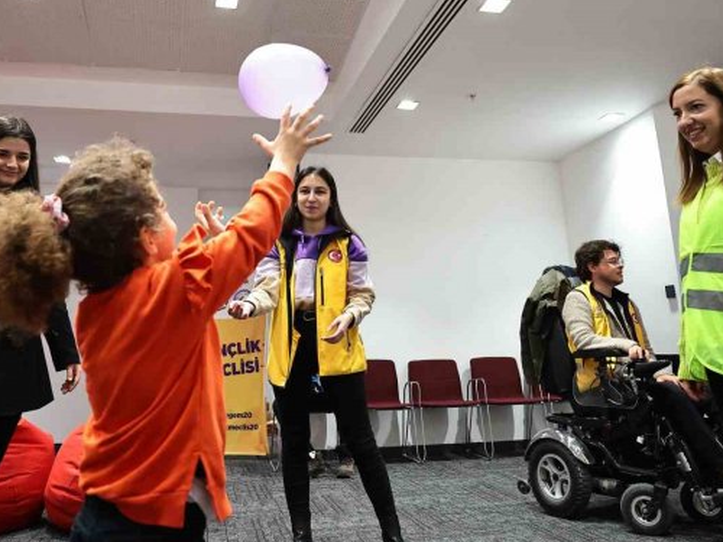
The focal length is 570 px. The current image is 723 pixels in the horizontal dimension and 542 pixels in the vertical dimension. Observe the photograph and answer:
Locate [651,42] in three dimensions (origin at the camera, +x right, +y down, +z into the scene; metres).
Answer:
(2.06, -1.62, 4.12)

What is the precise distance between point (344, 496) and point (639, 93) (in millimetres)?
4084

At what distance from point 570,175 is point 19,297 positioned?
253 inches

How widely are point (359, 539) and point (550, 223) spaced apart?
16.0ft

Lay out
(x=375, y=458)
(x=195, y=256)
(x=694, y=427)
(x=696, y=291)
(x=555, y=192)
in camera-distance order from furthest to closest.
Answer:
1. (x=555, y=192)
2. (x=694, y=427)
3. (x=375, y=458)
4. (x=696, y=291)
5. (x=195, y=256)

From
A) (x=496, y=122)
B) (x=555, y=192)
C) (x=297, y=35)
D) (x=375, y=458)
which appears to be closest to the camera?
(x=375, y=458)

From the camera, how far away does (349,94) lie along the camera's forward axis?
473 centimetres

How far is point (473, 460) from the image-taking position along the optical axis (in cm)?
507

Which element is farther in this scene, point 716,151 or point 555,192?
point 555,192

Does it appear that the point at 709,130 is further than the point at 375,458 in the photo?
No

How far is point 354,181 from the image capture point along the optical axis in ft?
19.9

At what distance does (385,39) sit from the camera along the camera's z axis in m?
3.90

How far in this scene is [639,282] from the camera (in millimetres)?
5357

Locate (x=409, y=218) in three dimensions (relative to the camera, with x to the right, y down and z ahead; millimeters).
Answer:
(518, -561, 6162)

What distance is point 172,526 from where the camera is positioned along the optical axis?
84cm

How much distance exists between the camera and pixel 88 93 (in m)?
4.70

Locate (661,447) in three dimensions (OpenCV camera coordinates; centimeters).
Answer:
(137, 81, 262)

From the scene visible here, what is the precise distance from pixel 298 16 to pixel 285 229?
2.73m

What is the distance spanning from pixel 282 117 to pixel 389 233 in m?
5.02

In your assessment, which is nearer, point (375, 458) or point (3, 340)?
point (3, 340)

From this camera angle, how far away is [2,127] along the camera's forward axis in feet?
5.21

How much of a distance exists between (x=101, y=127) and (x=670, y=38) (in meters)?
4.65

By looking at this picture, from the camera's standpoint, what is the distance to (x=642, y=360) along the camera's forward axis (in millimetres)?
2594
